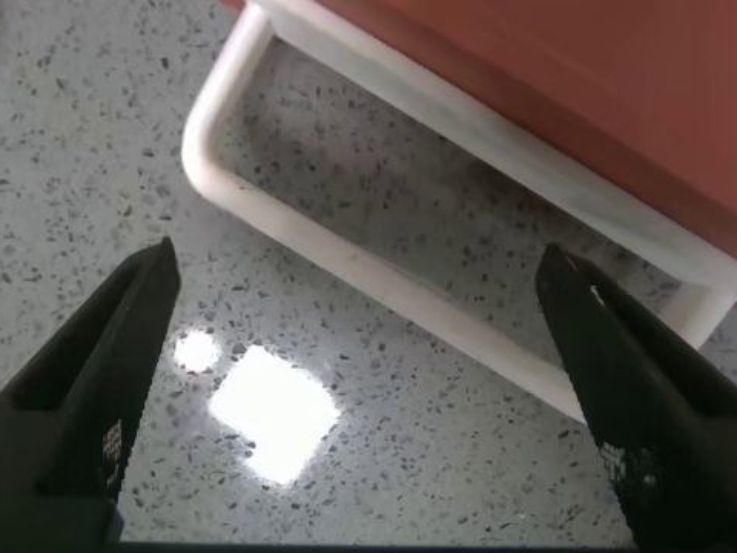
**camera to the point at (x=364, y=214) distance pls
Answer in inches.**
~7.0 inches

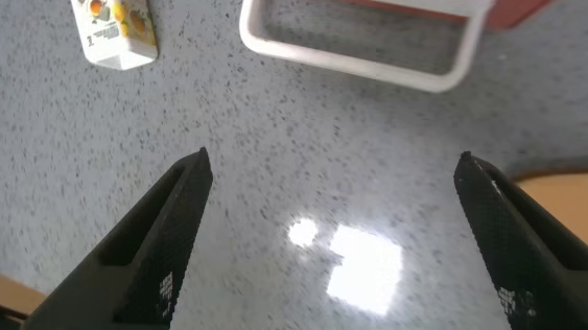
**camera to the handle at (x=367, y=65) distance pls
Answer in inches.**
~8.4 inches

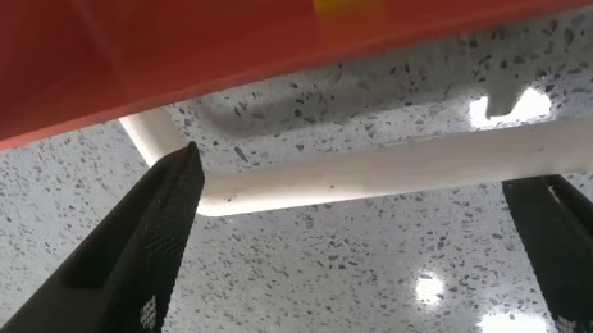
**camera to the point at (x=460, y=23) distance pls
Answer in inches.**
~3.0 inches

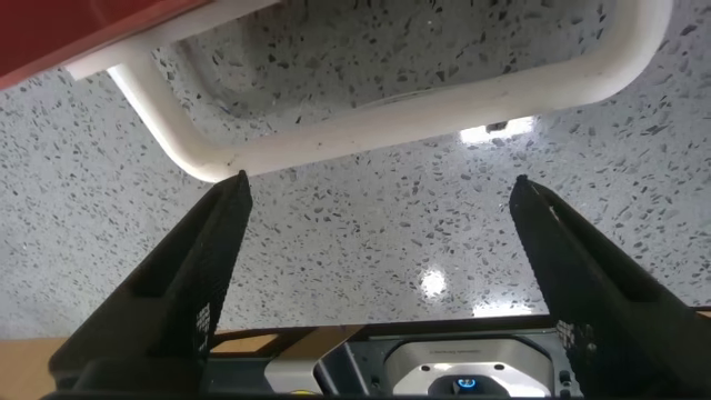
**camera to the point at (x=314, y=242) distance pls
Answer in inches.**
~7.8 inches

